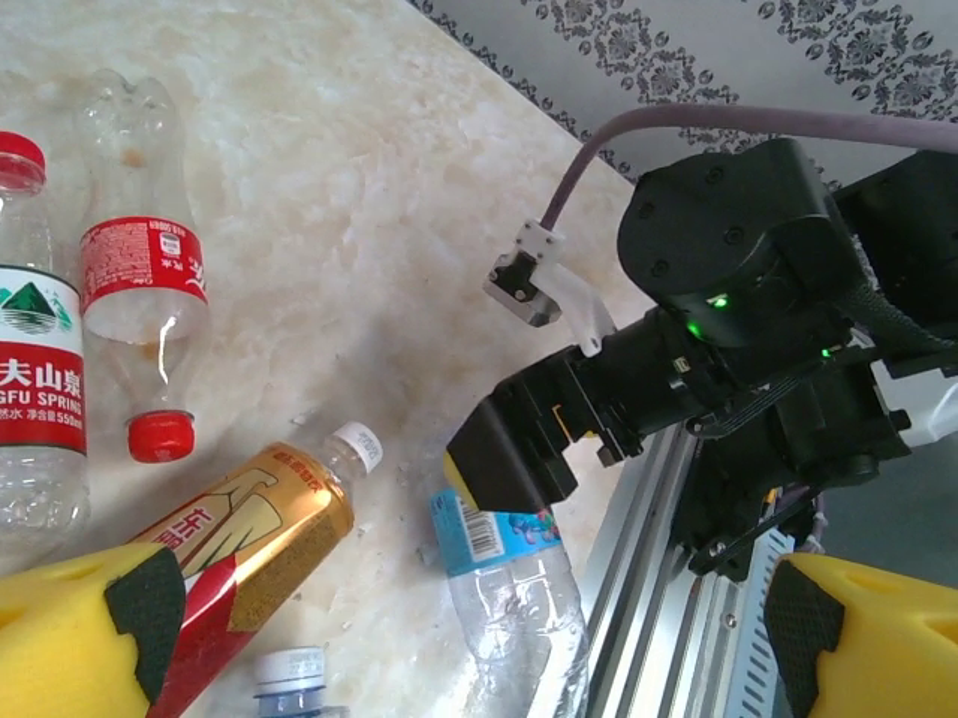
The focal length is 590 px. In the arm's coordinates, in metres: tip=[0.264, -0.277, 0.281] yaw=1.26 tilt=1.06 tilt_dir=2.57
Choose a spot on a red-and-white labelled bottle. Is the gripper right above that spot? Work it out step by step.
Red-and-white labelled bottle: at (38, 376)
Spot straight below the gripper: (266, 666)
Offset right in the image ≈ -0.125 m
Offset up in the image ≈ 0.111 m
Image right, in the arm's axes = (cos(yaw), sin(yaw)) = (cos(1.26), sin(1.26)) = (0.306, 0.952)
Image up, in the arm's axes = (-sin(yaw), cos(yaw)) = (-0.952, 0.306)
Move = offset right * image right + offset up * image up = -0.125 * (0.306, 0.952) + 0.111 * (-0.952, 0.306) = (-0.144, -0.085) m
Target = tip + move = (0.264, -0.277) + (-0.144, -0.085) = (0.120, -0.362) m
Distance to move = sqrt((-0.144)^2 + (-0.085)^2) = 0.167 m
Lined up (within 0.02 m)? 0.167 >= 0.02, so no
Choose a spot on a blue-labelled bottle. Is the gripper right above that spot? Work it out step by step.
Blue-labelled bottle: at (482, 536)
Spot straight below the gripper: (266, 666)
Offset right in the image ≈ 0.099 m
Offset up in the image ≈ 0.067 m
Image right, in the arm's axes = (cos(yaw), sin(yaw)) = (cos(1.26), sin(1.26)) = (0.306, 0.952)
Image up, in the arm's axes = (-sin(yaw), cos(yaw)) = (-0.952, 0.306)
Move = offset right * image right + offset up * image up = 0.099 * (0.306, 0.952) + 0.067 * (-0.952, 0.306) = (-0.033, 0.115) m
Target = tip + move = (0.264, -0.277) + (-0.033, 0.115) = (0.231, -0.162) m
Distance to move = sqrt((-0.033)^2 + 0.115^2) = 0.120 m
Lined up (within 0.02 m)? 0.120 >= 0.02, so no
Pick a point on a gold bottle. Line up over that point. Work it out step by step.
Gold bottle: at (247, 524)
Spot straight below the gripper: (266, 666)
Offset right in the image ≈ -0.022 m
Offset up in the image ≈ 0.056 m
Image right, in the arm's axes = (cos(yaw), sin(yaw)) = (cos(1.26), sin(1.26)) = (0.306, 0.952)
Image up, in the arm's axes = (-sin(yaw), cos(yaw)) = (-0.952, 0.306)
Move = offset right * image right + offset up * image up = -0.022 * (0.306, 0.952) + 0.056 * (-0.952, 0.306) = (-0.060, -0.004) m
Target = tip + move = (0.264, -0.277) + (-0.060, -0.004) = (0.204, -0.281) m
Distance to move = sqrt((-0.060)^2 + (-0.004)^2) = 0.060 m
Lined up already (within 0.02 m)? 0.060 >= 0.02, so no
